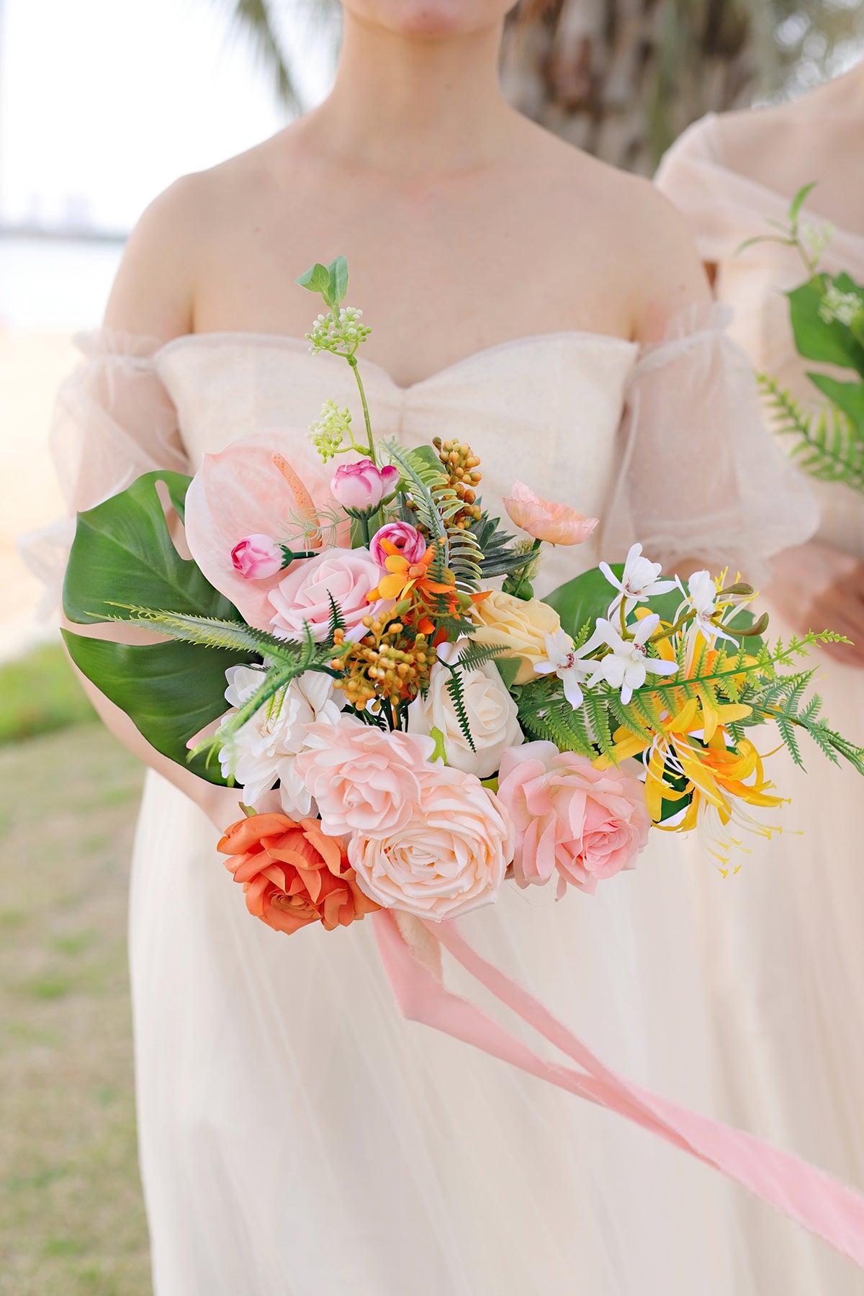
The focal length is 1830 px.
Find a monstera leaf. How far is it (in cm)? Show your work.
Position in the image: (152, 581)
Opposite edges: (116, 495), (209, 780)
Apparent size = sqrt((209 - 116)^2 + (780 - 495)^2) = 300 px
True size ≈ 16.1 cm
Depth = focal length * true size / apparent size = 1830 * 16.1 / 300 = 98.2 cm
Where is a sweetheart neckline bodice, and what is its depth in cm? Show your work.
Position in the image: (379, 369)
Opposite edges: (157, 349), (635, 349)
Apparent size = 635 - 157 = 478 px
True size ≈ 30.2 cm
Depth = focal length * true size / apparent size = 1830 * 30.2 / 478 = 115.6 cm
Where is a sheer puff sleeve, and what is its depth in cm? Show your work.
Position in the image: (703, 458)
Opposite edges: (675, 320), (753, 582)
Apparent size = sqrt((753 - 675)^2 + (582 - 320)^2) = 273 px
True size ≈ 18.2 cm
Depth = focal length * true size / apparent size = 1830 * 18.2 / 273 = 122.0 cm
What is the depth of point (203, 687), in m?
0.988
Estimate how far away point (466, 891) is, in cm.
92.7
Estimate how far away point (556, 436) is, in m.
1.179
